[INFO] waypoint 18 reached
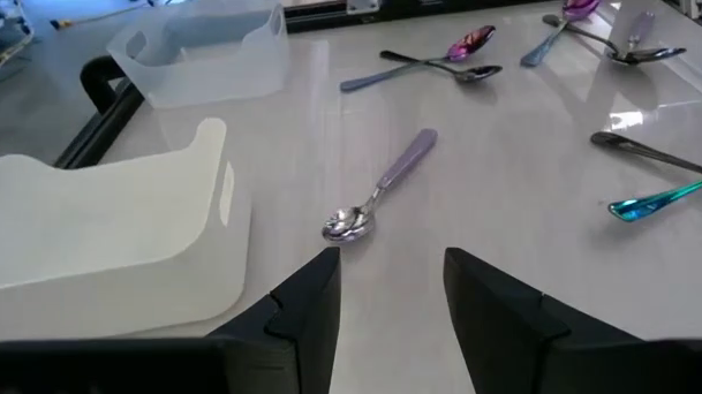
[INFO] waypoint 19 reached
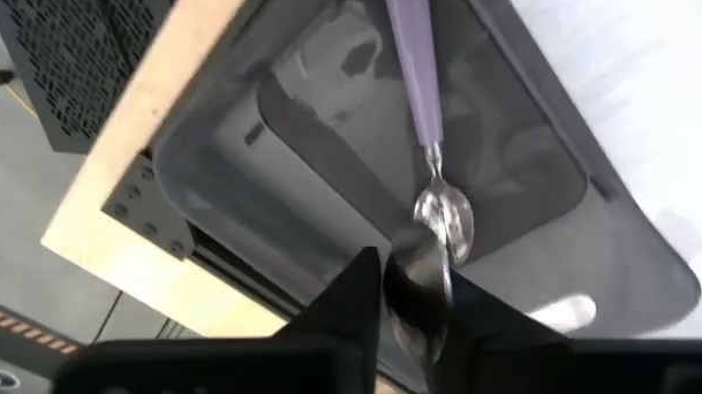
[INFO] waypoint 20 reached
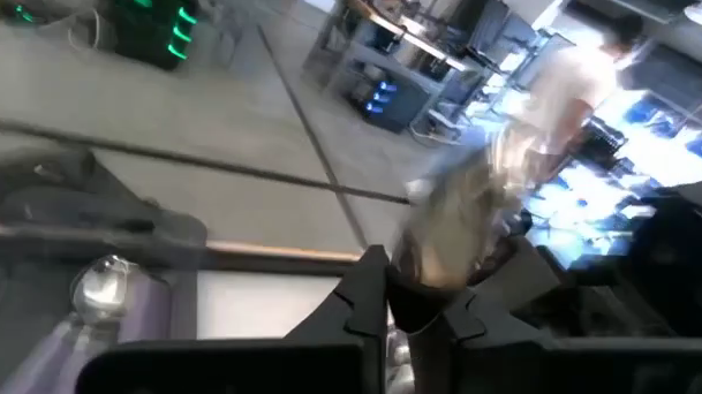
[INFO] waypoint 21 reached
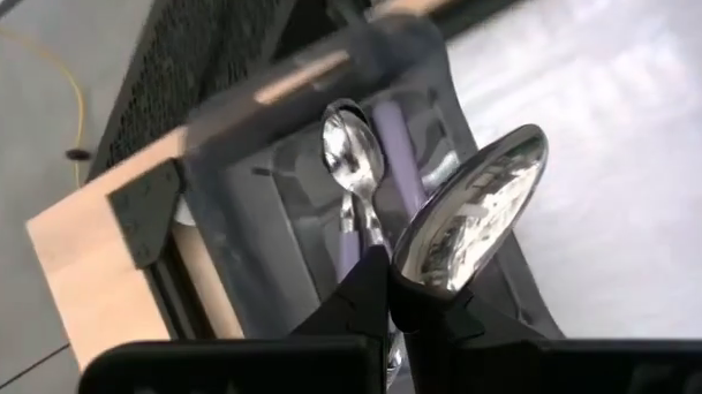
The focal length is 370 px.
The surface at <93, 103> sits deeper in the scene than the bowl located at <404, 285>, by 1200 mm.
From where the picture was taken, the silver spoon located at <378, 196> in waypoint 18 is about 327 mm away.
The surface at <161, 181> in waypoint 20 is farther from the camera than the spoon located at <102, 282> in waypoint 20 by 1359 mm.
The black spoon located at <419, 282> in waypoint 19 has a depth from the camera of 86 mm.
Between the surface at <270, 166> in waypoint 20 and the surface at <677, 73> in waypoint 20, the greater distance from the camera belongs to the surface at <677, 73> in waypoint 20.
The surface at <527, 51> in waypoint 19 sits 194 mm from the camera.
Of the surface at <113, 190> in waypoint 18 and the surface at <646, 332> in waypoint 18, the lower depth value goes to the surface at <646, 332> in waypoint 18.
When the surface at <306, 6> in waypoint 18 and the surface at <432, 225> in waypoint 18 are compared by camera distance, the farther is the surface at <306, 6> in waypoint 18.
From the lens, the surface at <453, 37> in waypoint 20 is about 3296 mm away.
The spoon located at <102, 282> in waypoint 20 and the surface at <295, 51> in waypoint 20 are 3497 mm apart.
